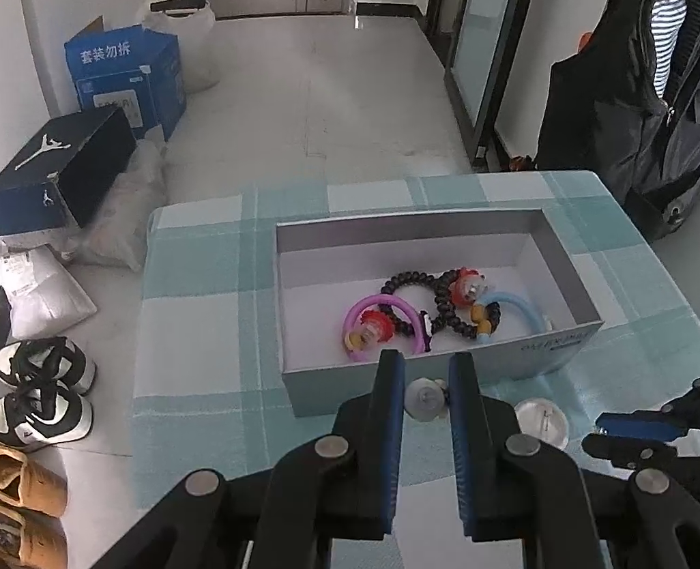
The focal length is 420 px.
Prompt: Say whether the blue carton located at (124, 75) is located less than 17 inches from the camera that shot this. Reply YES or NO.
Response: NO.

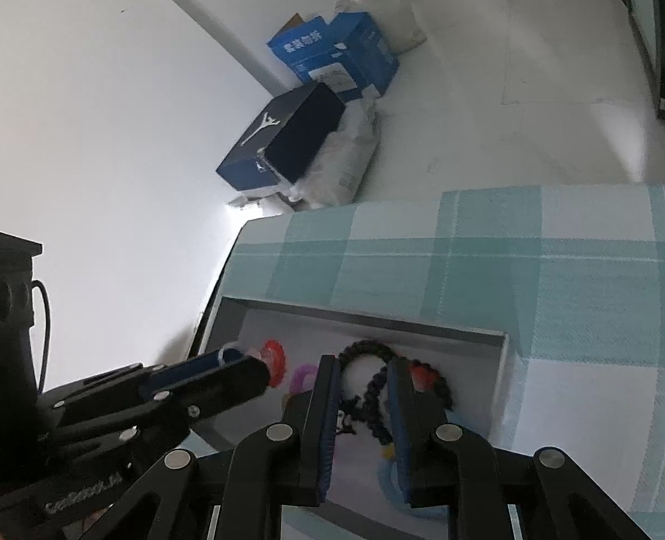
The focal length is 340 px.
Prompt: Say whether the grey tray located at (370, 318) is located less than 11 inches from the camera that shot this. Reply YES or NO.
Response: YES.

